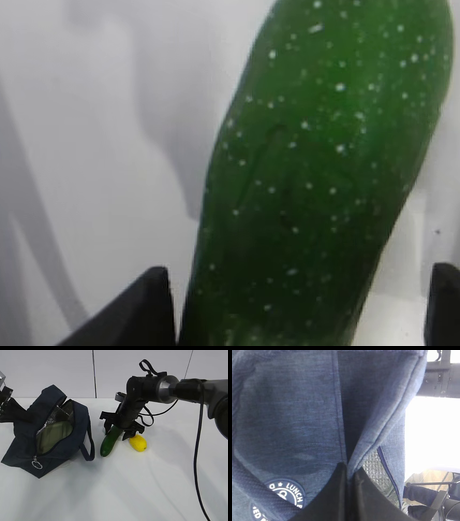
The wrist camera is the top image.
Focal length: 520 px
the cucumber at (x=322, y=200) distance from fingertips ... 3.6 cm
